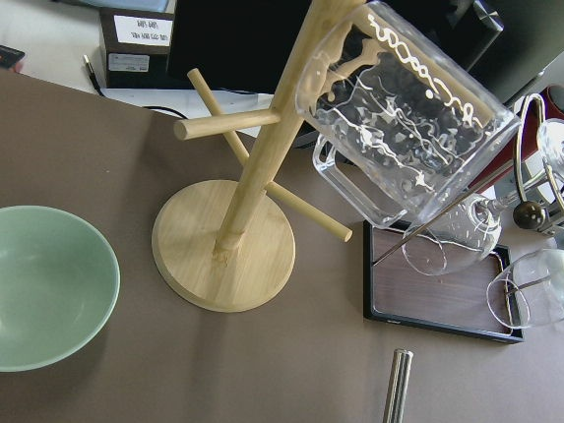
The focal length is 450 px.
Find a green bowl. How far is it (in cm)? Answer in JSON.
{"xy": [60, 272], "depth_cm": 39.5}
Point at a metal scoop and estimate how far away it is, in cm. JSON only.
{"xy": [397, 392], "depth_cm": 42.7}
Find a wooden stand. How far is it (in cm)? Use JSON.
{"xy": [221, 240], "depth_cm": 45.5}
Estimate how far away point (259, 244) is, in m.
0.488
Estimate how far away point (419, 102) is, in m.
0.227
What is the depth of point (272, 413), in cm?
42.9
